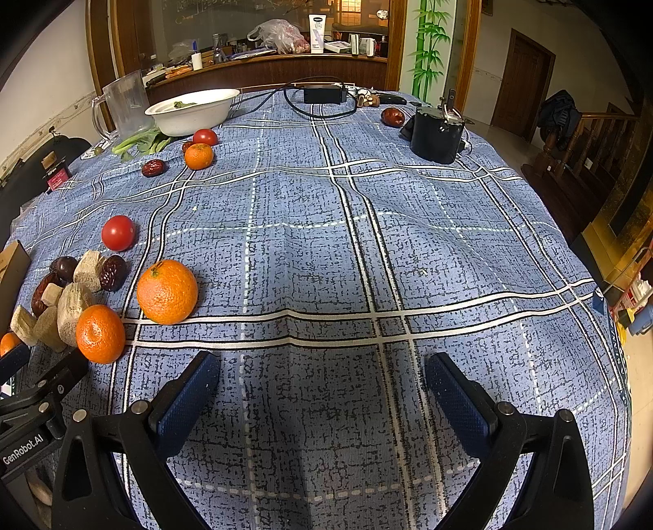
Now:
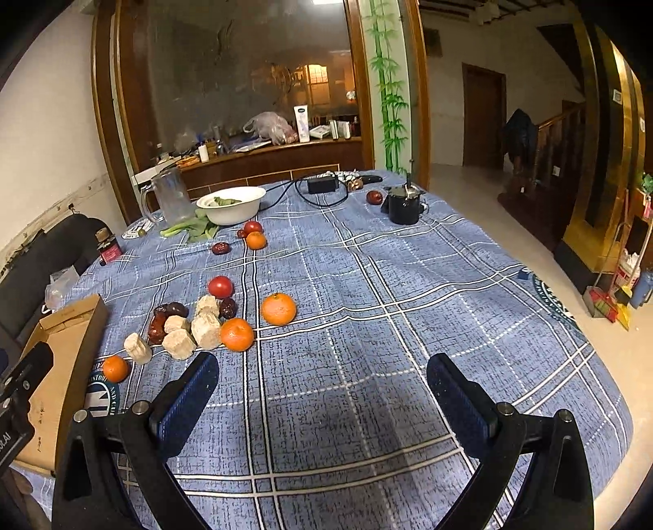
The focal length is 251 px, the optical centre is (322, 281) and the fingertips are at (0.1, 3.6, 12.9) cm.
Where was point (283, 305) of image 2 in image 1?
[162, 293]
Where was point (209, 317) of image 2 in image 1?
[69, 298]
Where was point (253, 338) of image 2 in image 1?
[124, 341]
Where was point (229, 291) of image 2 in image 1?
[127, 240]
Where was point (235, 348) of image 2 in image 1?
[93, 358]
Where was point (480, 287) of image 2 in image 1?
[547, 309]
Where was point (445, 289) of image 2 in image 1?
[500, 306]
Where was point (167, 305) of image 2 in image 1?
[60, 259]
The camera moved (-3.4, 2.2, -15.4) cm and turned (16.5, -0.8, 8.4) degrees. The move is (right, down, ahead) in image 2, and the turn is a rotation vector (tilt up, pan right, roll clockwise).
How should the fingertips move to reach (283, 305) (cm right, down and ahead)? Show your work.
In image 1: (162, 293)
Lens distortion: too large to triangulate
Depth ≈ 25.5 cm
Right of the camera = (x − centre x) × depth / focal length = (283 − 322) × 25.5 / 251 = -4.0 cm
Down from the camera = (y − centre y) × depth / focal length = (305 − 281) × 25.5 / 251 = 2.4 cm
Offset = (right, down, depth) − fingertips = (-4.0, 2.4, 25.5) − (0.1, 3.6, 12.9) = (-4.1, -1.2, 12.6) cm
If I closed now, would that point be between the fingertips? no
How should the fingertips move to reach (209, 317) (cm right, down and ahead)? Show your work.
In image 1: (69, 298)
Lens distortion: too large to triangulate
Depth ≈ 24.2 cm
Right of the camera ≈ -11.9 cm
Down from the camera ≈ 3.8 cm
Offset = (right, down, depth) − fingertips = (-11.9, 3.8, 24.2) − (0.1, 3.6, 12.9) = (-12.0, 0.2, 11.3) cm
If I closed now, would that point be between the fingertips? no
